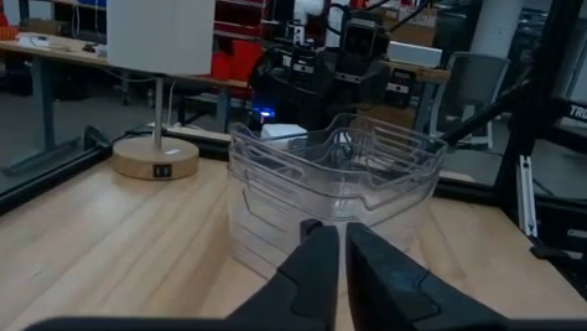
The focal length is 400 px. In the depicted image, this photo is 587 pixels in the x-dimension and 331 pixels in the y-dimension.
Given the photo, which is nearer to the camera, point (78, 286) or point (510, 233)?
point (78, 286)

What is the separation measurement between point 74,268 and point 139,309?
0.09m

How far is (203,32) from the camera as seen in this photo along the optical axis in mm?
610

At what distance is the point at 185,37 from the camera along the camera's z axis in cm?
58.0

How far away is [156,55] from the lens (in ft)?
1.88

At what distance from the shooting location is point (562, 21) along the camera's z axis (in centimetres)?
64.6

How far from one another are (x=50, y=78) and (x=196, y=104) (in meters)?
1.07

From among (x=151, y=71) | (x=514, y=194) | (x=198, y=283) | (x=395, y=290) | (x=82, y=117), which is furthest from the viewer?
(x=82, y=117)

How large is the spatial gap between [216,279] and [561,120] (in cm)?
69.7

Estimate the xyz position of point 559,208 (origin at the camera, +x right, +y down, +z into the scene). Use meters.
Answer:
(0.546, 0.089, 0.793)

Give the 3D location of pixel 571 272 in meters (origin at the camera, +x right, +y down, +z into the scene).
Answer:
(0.393, 0.151, 0.541)

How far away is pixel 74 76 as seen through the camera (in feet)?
11.95

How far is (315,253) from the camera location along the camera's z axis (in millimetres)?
83

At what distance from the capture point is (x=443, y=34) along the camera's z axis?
419.1cm

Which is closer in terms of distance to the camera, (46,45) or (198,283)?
(198,283)

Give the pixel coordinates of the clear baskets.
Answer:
[333, 184]

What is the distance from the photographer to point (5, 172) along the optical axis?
2.27 m

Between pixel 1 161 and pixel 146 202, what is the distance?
2.40 metres
